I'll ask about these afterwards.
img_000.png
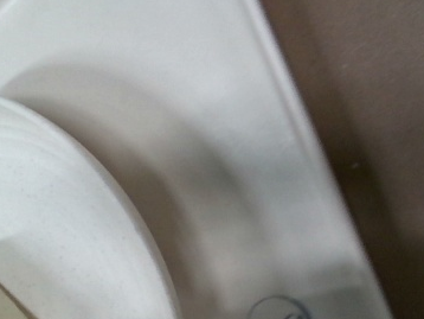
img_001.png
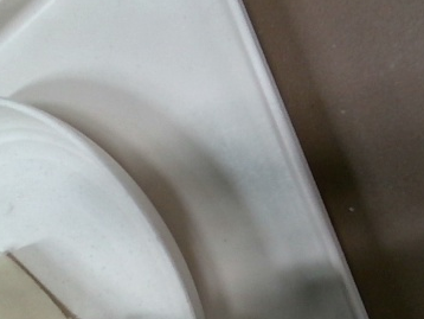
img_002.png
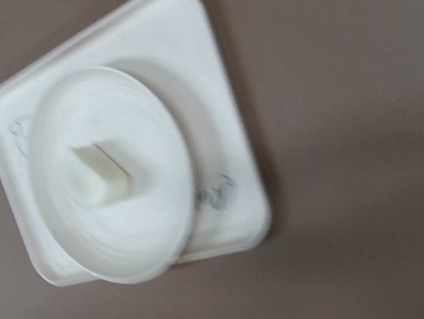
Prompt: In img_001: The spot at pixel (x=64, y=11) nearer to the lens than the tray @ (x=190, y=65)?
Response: nope

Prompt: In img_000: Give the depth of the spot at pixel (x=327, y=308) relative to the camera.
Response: 14.8 cm

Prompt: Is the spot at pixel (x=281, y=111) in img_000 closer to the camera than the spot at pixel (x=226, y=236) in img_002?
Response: yep

